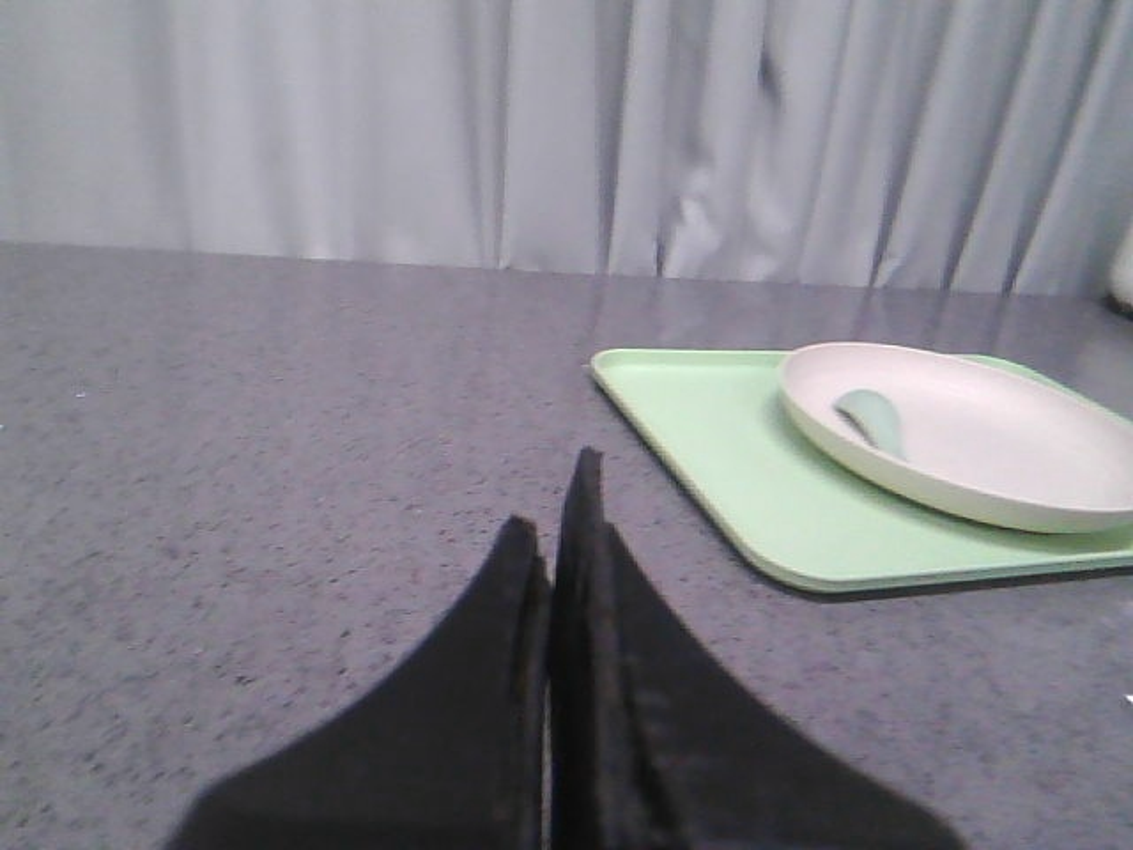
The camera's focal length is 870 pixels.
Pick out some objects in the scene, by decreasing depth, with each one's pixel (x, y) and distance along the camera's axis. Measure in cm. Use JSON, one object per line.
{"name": "pale green object", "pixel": [870, 411], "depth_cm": 55.2}
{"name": "pale green object", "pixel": [717, 420], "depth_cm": 54.7}

